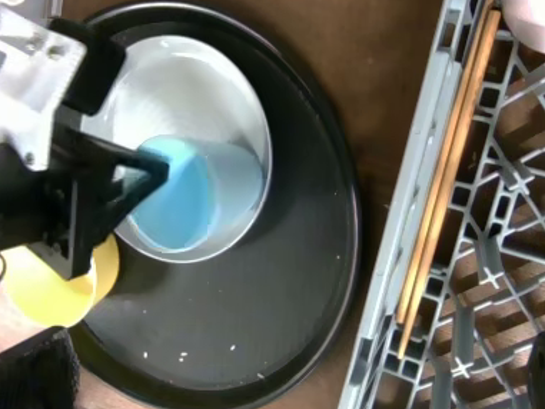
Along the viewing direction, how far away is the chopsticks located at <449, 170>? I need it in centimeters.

30.7

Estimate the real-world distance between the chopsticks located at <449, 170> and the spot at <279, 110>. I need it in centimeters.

13.7

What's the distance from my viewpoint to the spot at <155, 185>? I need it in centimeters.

31.2

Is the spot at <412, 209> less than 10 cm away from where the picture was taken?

No.

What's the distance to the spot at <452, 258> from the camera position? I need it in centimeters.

32.0

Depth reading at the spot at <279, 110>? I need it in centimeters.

36.4

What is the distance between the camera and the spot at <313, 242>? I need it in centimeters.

37.3

